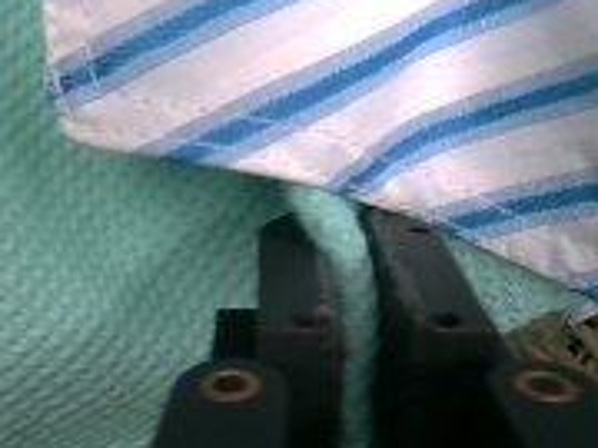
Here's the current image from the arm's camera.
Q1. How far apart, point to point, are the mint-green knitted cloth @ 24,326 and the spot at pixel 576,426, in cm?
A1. 7.5 cm

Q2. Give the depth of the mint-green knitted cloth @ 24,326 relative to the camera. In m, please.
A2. 0.104 m

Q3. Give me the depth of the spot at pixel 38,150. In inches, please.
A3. 4.3 in

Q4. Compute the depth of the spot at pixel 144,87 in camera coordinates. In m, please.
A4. 0.096 m

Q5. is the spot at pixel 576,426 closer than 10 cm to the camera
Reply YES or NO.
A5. YES

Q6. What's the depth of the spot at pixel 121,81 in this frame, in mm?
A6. 96 mm

